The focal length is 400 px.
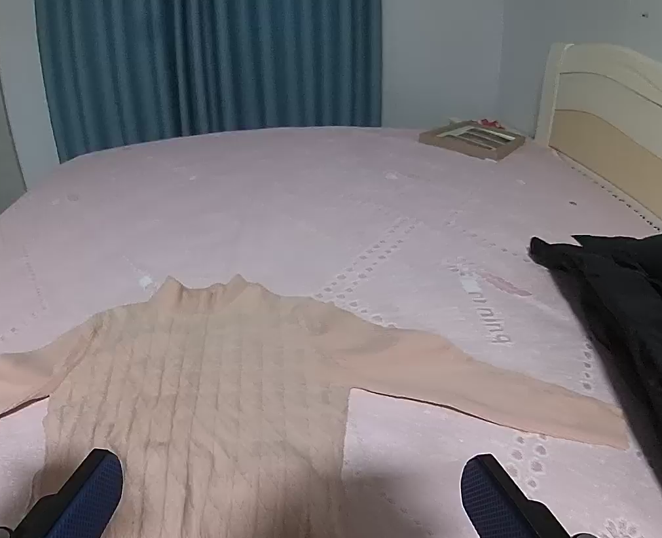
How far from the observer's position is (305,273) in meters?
0.683

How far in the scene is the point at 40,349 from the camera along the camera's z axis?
496mm

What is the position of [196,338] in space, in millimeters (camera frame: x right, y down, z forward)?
(-181, 92, 519)

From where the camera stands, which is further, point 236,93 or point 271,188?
point 236,93

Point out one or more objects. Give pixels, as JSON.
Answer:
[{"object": "flat box", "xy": [473, 138]}]

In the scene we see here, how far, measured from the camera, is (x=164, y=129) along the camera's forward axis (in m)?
2.066

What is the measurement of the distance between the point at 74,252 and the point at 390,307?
0.670 metres

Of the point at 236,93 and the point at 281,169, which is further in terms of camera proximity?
the point at 236,93

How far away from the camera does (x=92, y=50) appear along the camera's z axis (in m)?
1.740

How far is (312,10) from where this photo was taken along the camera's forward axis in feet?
6.132

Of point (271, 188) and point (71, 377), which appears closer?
point (71, 377)

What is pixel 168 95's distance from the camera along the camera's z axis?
1977mm

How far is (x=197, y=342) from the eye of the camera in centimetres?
51.3

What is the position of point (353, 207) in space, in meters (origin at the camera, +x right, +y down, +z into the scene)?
(0.054, -0.144, 0.931)

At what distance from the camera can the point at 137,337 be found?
0.514 m

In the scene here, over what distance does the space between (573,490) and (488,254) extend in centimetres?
51.6

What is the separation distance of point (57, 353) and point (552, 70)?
212.8 centimetres

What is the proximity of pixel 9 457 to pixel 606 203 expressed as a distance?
1.677 meters
